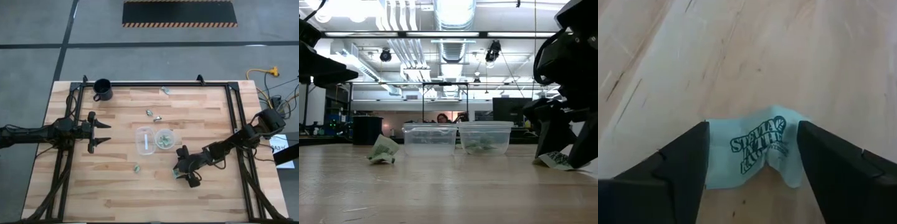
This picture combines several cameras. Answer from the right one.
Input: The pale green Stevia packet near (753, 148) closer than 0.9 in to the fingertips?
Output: Yep
